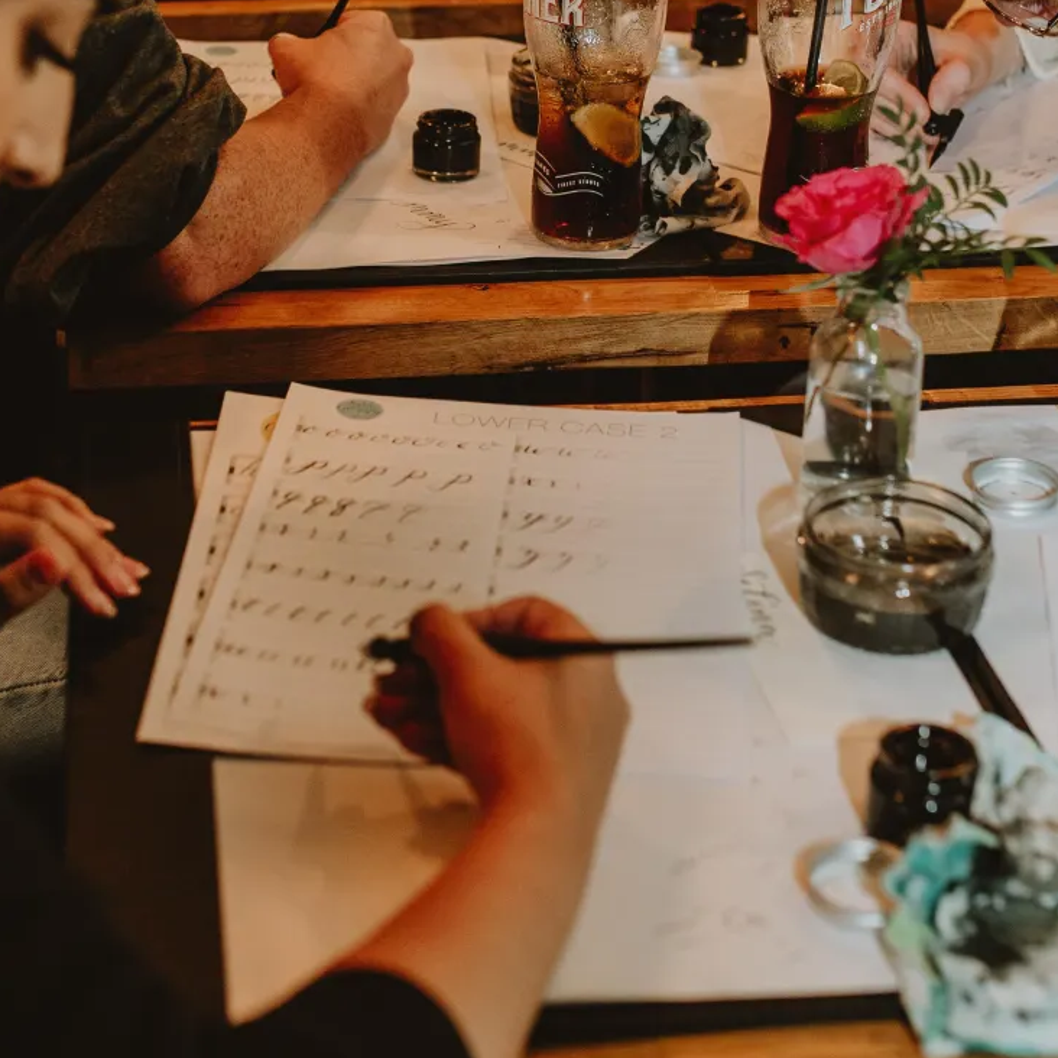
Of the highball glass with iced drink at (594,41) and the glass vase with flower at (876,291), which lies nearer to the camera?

glass vase with flower

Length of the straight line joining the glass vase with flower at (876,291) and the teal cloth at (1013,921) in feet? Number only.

1.0

